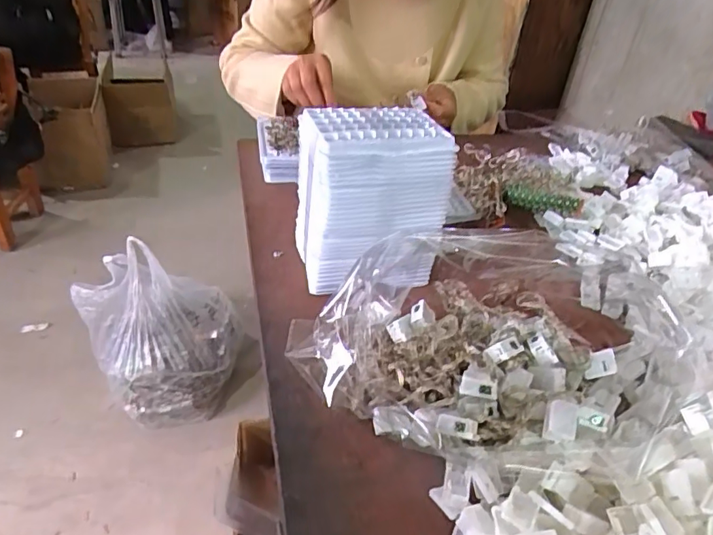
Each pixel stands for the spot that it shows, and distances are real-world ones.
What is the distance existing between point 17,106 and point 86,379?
0.95 m

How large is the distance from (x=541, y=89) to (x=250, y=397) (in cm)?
114.8

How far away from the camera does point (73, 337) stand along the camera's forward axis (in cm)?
141.7

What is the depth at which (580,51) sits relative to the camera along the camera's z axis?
1334mm

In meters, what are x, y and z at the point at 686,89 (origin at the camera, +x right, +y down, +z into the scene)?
(0.676, -0.364, 1.076)

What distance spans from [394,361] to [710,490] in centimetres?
22.6

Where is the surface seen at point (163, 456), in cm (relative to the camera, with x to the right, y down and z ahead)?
(-42.5, 41.6, 115.7)

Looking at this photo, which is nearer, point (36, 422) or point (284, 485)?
point (284, 485)

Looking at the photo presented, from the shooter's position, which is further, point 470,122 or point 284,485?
point 470,122

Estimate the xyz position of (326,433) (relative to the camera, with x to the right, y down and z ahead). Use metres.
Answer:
(-0.023, 0.129, 0.406)

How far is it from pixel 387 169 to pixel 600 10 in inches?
42.42

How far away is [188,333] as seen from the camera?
48.61 inches

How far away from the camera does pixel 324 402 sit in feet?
1.39

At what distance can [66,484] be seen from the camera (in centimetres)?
108.3

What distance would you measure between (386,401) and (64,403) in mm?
1111

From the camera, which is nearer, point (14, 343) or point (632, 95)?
point (632, 95)

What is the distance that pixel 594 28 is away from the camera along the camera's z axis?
4.143ft

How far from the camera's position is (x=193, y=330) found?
1244 mm

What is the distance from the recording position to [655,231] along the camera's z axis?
648mm

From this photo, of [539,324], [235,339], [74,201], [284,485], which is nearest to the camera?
[284,485]

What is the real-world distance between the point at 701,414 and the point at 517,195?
1.364 ft

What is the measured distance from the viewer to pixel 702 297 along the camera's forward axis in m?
0.54

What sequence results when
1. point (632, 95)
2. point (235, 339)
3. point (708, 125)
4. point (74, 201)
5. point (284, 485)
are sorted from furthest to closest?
point (74, 201), point (235, 339), point (632, 95), point (708, 125), point (284, 485)
